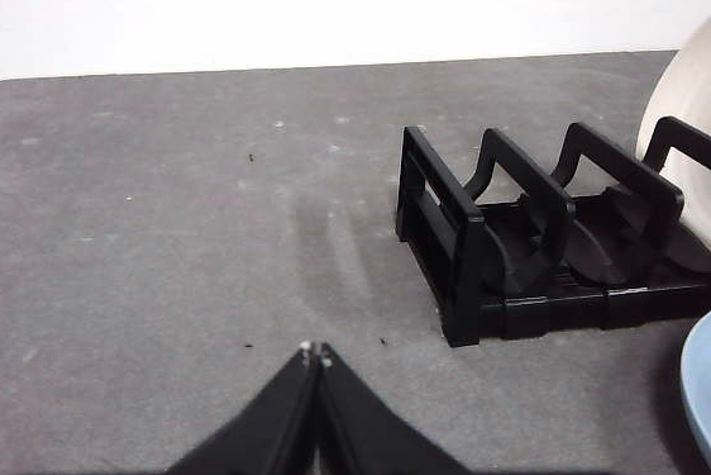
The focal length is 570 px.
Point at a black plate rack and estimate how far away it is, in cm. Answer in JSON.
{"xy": [547, 261], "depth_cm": 29.5}
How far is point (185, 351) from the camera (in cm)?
30.3
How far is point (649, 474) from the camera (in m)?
0.24
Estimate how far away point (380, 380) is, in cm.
28.4
